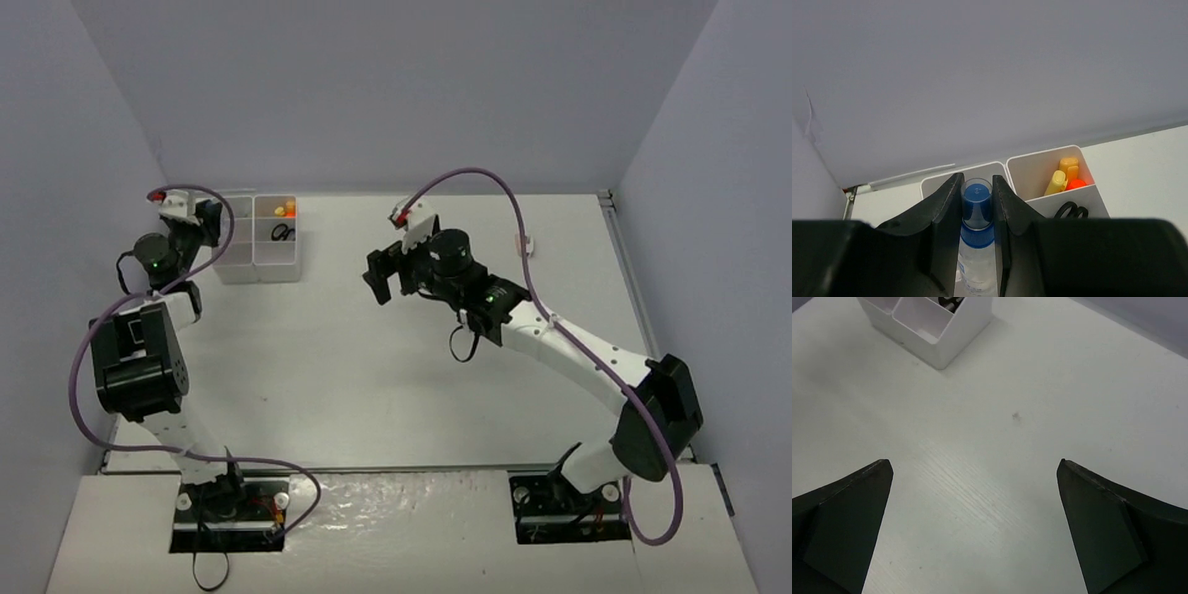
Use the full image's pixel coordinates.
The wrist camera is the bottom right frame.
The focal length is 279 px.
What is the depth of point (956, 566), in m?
0.35
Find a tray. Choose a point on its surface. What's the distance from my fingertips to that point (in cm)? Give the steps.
Where the fingertips would meet: pixel (972, 465), depth: about 14.9 cm
Tray: pixel (958, 338), depth: about 44.0 cm
Forward = object depth - fingertip depth = 44.0 - 14.9 = 29.1 cm
Right of the fingertips: about -2.2 cm
Down from the fingertips: about -16.1 cm
Distance = sqrt(forward^2 + right^2 + down^2) = sqrt(29.1^2 + (-2.2)^2 + (-16.1)^2) = 33.3 cm
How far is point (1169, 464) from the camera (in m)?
0.38
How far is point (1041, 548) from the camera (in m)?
0.35
